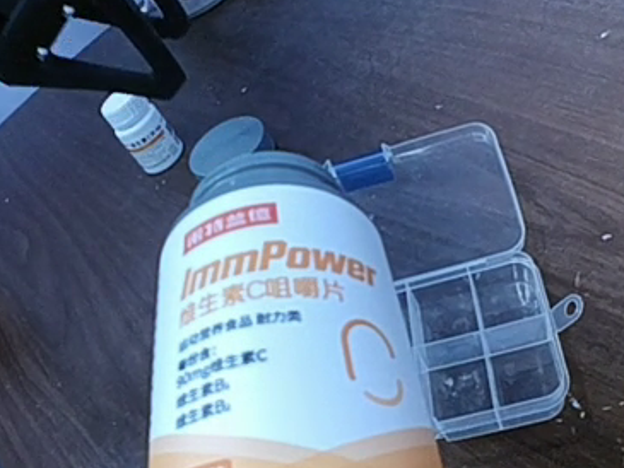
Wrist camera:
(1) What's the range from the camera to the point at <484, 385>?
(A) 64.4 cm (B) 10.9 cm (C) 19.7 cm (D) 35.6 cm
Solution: (C) 19.7 cm
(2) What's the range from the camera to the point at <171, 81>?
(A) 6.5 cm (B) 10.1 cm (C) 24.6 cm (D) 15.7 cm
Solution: (C) 24.6 cm
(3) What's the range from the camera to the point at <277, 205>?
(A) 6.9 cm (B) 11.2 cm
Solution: (B) 11.2 cm
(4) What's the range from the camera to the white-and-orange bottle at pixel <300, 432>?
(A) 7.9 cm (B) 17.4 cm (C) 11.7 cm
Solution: (A) 7.9 cm
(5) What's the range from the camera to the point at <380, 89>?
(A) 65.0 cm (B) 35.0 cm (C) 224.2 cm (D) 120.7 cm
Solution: (B) 35.0 cm
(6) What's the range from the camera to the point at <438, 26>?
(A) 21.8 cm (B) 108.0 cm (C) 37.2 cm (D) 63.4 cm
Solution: (C) 37.2 cm
